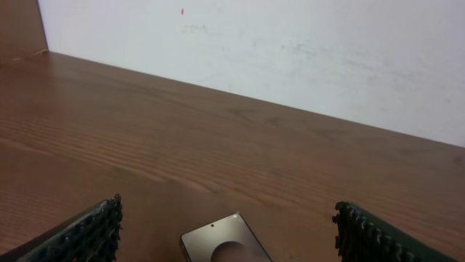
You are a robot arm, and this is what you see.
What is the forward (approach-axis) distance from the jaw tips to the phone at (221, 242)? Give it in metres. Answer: 0.103m more.
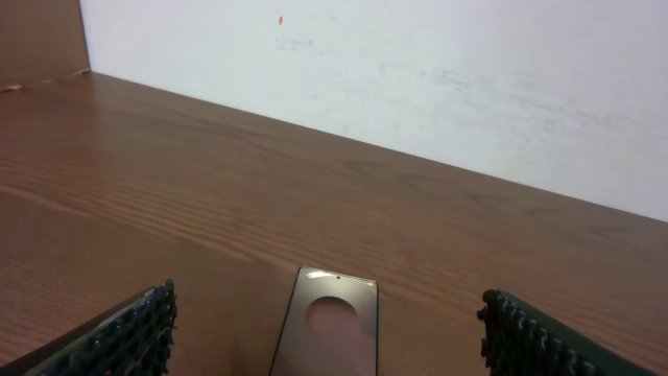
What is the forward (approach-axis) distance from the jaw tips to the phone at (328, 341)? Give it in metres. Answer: 0.117m more.
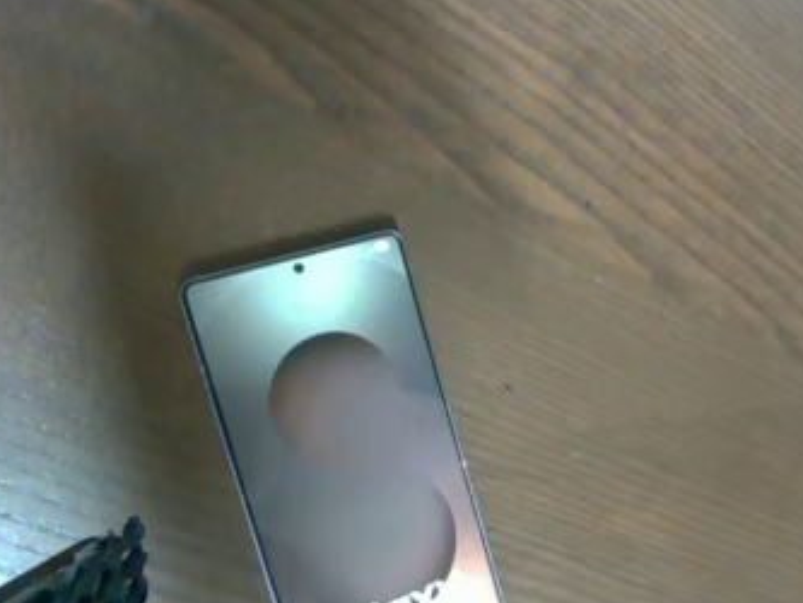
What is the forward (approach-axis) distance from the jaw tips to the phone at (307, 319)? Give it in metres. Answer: 0.165m more.
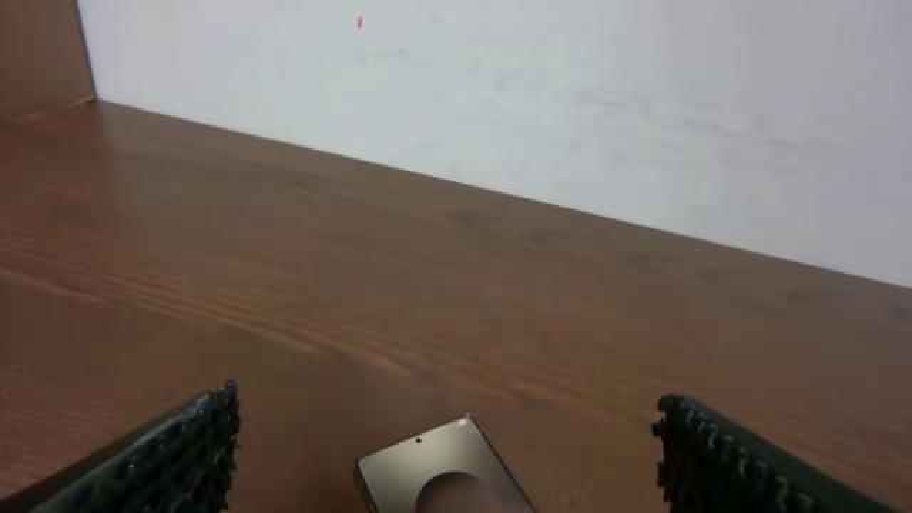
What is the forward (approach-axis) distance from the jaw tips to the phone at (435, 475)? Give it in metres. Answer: 0.103m more.
